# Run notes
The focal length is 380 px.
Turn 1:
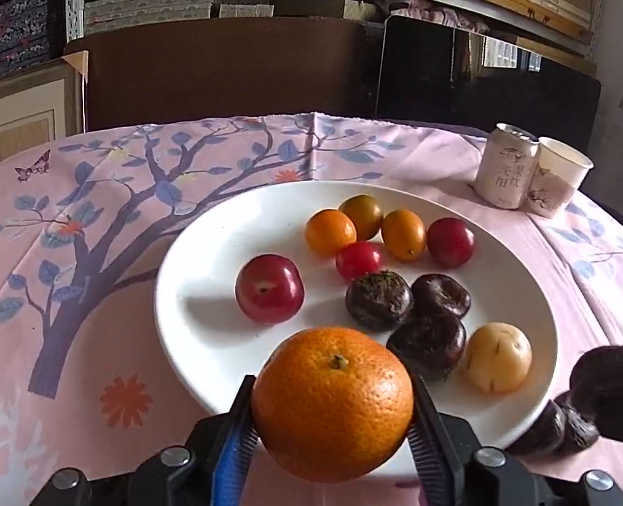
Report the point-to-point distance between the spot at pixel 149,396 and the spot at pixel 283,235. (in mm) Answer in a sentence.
Taking depth into account, the spot at pixel 149,396 and the spot at pixel 283,235 are 159 mm apart.

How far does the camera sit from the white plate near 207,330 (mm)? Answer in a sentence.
The white plate near 207,330 lies at roughly 211 mm from the camera.

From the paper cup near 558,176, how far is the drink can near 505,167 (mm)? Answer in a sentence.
Going straight from the paper cup near 558,176 to the drink can near 505,167 covers 68 mm.

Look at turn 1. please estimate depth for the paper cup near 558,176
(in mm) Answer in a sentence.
Looking through the camera, the paper cup near 558,176 is about 360 mm away.

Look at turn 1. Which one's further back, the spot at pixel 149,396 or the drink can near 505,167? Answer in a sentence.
From the camera's viewpoint, the farther of the spot at pixel 149,396 and the drink can near 505,167 is the drink can near 505,167.

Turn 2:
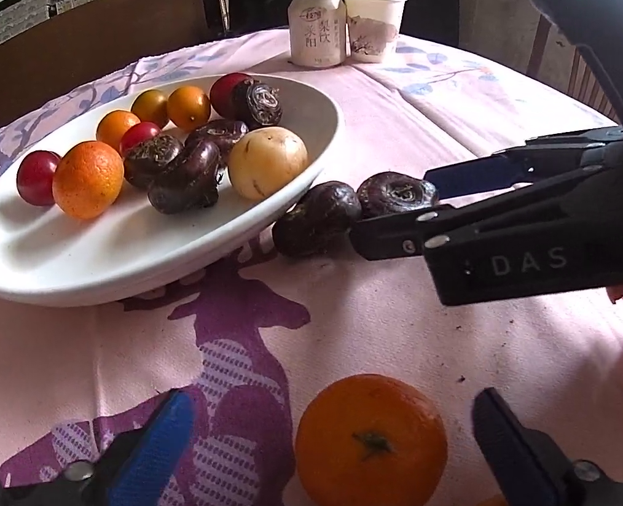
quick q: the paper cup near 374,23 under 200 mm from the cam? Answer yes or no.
No

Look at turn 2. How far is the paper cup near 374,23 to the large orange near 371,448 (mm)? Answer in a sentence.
A string stretched from the paper cup near 374,23 to the large orange near 371,448 would measure 421 mm.

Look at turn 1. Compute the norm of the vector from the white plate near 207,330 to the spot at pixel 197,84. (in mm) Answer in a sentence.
As the crow flies, the white plate near 207,330 to the spot at pixel 197,84 is 971 mm.

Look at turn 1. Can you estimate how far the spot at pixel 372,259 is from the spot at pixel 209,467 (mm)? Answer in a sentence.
Measured in 3D, the distance from the spot at pixel 209,467 to the spot at pixel 372,259 is 196 mm.

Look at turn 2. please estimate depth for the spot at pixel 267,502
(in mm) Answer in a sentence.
The spot at pixel 267,502 lies at roughly 103 mm from the camera.

